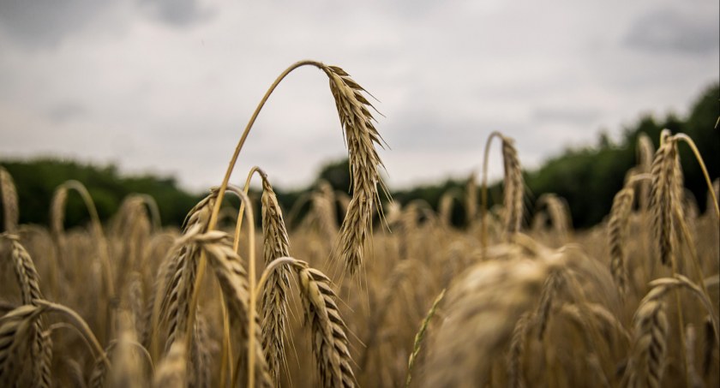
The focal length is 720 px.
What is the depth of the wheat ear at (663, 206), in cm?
59.1
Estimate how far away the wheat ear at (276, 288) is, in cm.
50.5
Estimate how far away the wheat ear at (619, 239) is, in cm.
67.8
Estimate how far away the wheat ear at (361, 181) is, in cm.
51.1
